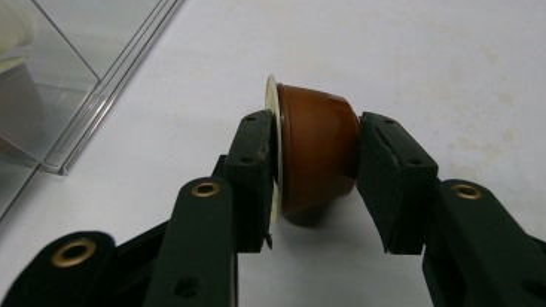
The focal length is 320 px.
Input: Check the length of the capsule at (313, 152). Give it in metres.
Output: 0.039 m
